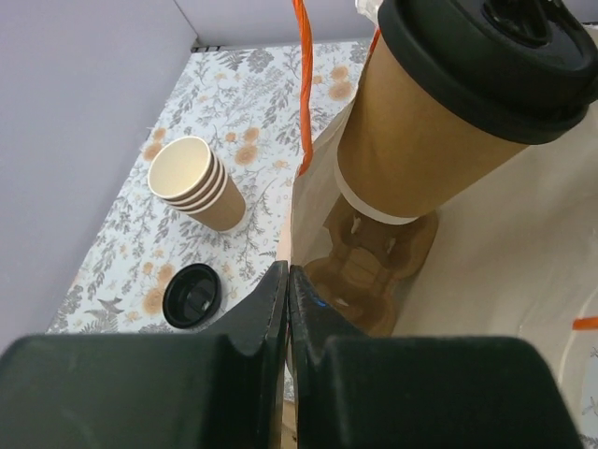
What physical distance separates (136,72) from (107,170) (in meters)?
0.19

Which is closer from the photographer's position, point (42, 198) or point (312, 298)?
point (312, 298)

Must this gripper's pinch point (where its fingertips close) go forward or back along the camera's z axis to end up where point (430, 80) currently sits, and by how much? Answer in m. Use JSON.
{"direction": "back", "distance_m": 0.028}

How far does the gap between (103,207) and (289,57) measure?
0.43 metres

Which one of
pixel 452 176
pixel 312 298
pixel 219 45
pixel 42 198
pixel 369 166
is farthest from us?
pixel 219 45

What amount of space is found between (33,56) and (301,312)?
0.64 metres

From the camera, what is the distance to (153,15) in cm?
69.1

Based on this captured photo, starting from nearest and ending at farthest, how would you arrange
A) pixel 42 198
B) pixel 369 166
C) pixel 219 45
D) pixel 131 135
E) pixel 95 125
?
pixel 369 166
pixel 42 198
pixel 95 125
pixel 131 135
pixel 219 45

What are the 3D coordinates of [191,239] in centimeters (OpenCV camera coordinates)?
(-15.2, 1.8, 55.5)

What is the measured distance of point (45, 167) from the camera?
561 mm

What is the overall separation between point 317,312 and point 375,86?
10.3 cm

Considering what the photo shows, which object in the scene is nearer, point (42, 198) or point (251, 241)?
point (251, 241)

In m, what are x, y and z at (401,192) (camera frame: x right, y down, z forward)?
(0.052, -0.017, 0.175)

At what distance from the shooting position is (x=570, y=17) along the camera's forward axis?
143 mm

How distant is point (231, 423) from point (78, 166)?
679 millimetres

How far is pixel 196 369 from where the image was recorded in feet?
0.10

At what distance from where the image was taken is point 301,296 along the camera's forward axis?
0.338 feet

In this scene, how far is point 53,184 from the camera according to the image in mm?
575

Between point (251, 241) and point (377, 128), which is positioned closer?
point (377, 128)

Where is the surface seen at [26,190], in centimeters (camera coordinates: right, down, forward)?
(-39.7, -5.6, 54.2)

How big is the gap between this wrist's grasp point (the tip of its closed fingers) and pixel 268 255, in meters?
0.35

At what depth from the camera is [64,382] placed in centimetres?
3.1

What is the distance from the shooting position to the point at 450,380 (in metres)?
0.03

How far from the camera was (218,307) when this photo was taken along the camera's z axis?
48.3cm

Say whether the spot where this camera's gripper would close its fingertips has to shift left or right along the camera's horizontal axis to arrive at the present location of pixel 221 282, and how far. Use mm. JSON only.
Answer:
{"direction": "left", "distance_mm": 95}

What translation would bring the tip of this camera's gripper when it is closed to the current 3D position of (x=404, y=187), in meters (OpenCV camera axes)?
(0.054, -0.037, 0.022)

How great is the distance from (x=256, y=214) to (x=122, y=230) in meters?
0.25
